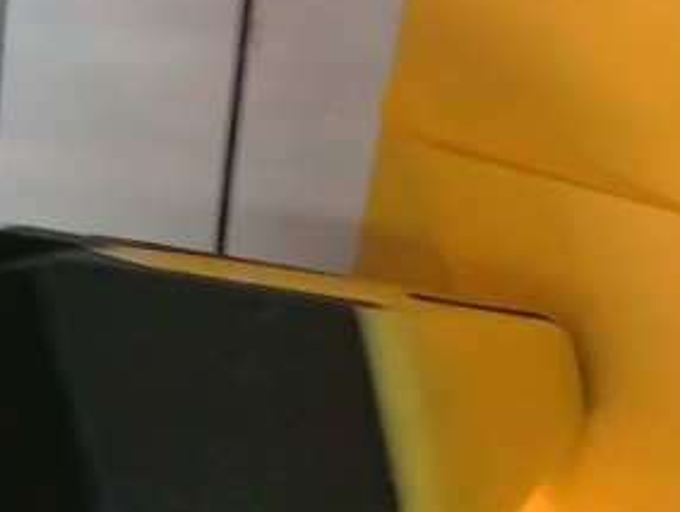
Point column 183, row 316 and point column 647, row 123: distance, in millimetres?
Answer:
68 mm
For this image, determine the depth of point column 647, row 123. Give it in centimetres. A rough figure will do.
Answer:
13 cm
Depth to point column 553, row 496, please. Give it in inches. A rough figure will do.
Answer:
5 in
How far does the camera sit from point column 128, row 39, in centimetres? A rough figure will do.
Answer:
22 cm
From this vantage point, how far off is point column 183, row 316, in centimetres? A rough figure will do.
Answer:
10 cm
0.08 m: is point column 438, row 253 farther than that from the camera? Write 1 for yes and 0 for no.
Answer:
1
